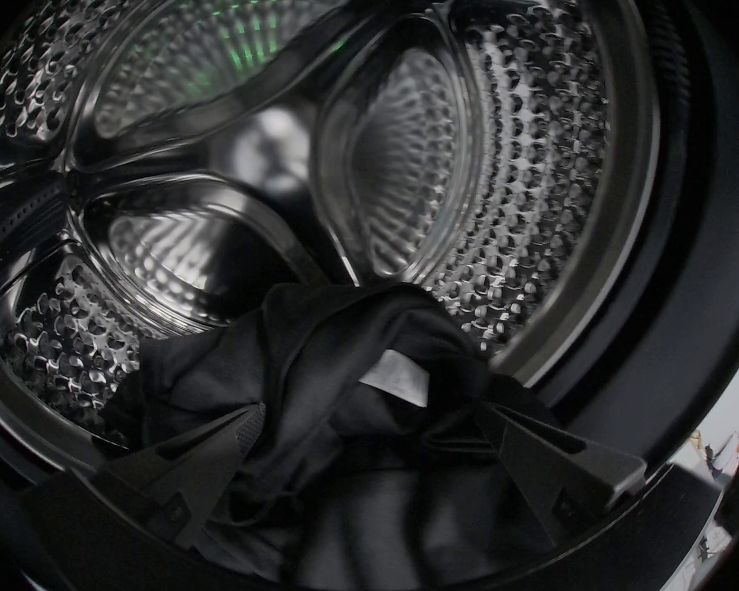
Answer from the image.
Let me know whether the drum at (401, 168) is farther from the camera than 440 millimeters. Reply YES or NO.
NO
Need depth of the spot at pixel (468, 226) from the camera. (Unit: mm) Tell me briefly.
Its depth is about 276 millimeters.
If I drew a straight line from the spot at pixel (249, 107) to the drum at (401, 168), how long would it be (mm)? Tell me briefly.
approx 168 millimeters
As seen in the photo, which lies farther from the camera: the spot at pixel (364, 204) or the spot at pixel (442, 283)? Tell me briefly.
It would be the spot at pixel (442, 283).
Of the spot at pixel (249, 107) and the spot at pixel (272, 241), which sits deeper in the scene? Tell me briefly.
The spot at pixel (272, 241) is more distant.
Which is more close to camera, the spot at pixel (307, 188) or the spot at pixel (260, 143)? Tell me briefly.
The spot at pixel (260, 143) is in front.
